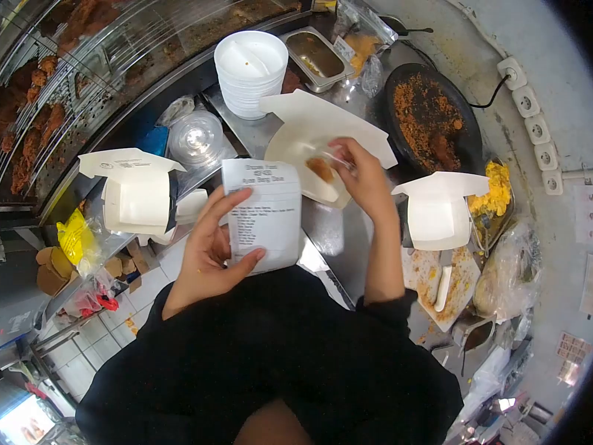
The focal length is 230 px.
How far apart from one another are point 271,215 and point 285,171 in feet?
0.16

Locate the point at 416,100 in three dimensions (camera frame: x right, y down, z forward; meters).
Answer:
(0.337, -0.327, 0.493)

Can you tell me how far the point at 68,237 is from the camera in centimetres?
37.8

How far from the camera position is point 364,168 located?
308 millimetres

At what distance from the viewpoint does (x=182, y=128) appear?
1.483 feet

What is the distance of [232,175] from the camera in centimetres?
20.9

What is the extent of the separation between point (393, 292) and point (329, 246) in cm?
20.7

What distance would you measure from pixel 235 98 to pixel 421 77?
1.707 feet

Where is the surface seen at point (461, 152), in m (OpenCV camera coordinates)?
(0.477, -0.195, 0.503)

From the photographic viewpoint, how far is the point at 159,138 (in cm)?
44.1

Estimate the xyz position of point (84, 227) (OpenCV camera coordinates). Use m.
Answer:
(-0.548, 0.014, 0.400)

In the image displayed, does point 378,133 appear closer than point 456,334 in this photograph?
Yes

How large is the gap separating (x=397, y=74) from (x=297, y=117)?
1.068 feet

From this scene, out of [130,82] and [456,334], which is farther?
[456,334]

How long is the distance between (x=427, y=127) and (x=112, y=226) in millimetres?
840

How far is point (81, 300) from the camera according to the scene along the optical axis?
829 millimetres

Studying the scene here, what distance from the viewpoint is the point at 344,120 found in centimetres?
35.0

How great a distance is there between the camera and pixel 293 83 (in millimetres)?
502

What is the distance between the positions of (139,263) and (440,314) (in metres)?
1.29

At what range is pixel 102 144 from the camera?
338mm
